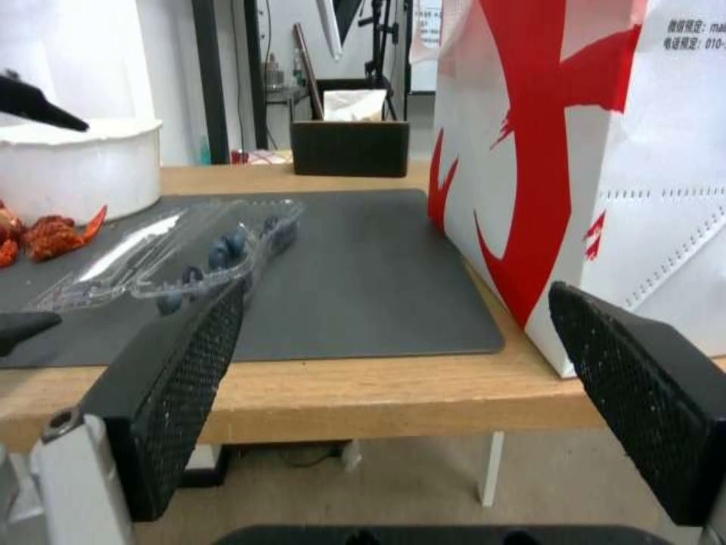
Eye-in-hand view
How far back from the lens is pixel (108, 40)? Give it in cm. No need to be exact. about 70 cm
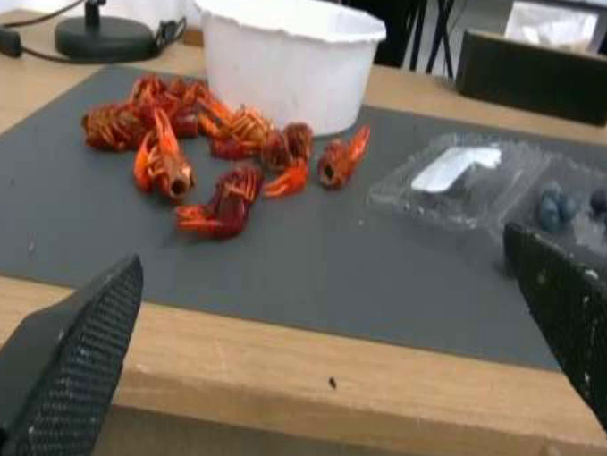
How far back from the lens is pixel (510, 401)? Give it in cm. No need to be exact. about 25 cm
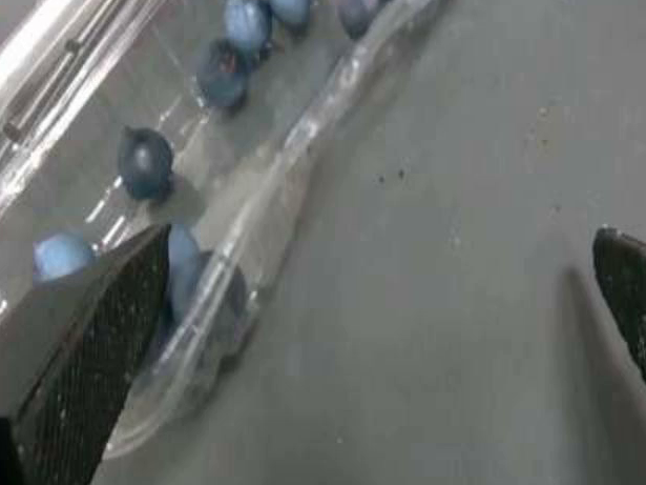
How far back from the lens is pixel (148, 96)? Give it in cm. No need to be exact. about 20 cm
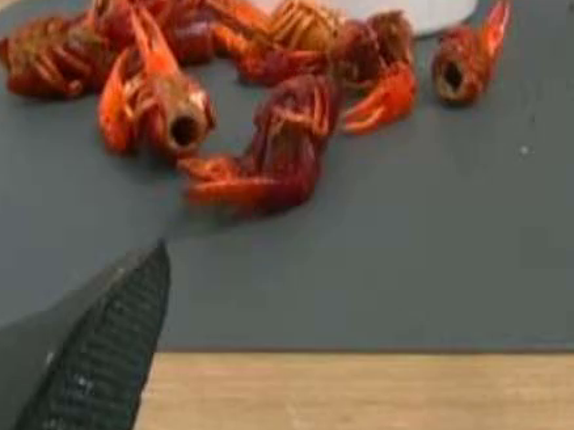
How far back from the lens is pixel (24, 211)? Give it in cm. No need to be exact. about 26 cm
